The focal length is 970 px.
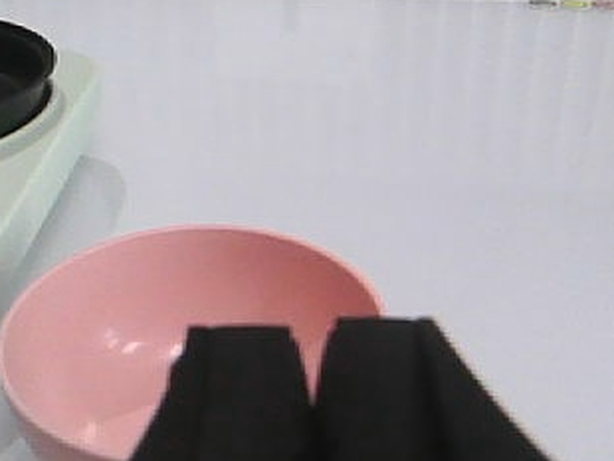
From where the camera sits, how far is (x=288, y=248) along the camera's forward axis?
384mm

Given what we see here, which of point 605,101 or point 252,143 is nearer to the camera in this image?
point 252,143

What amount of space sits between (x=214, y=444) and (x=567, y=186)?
19.70 inches

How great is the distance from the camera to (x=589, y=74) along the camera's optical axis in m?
0.723

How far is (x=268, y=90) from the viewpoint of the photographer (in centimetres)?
67.6

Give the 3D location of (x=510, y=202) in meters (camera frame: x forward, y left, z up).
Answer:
(0.545, -0.113, 0.016)

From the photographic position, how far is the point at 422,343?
108 millimetres

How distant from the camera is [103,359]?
0.369 meters

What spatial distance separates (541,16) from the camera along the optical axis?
838 millimetres

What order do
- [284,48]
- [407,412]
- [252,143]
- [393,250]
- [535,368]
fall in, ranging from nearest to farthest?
[407,412]
[535,368]
[393,250]
[252,143]
[284,48]

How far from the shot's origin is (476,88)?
694 mm

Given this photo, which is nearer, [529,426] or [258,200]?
[529,426]

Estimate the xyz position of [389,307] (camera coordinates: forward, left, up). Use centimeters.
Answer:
(45.5, -3.8, -3.5)

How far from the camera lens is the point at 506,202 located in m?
0.545

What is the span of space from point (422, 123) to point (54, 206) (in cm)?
24.7

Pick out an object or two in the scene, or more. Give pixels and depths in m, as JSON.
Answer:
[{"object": "pink bowl", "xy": [157, 339], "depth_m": 0.382}]

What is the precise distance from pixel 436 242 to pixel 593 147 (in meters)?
0.167

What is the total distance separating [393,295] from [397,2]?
1.529ft
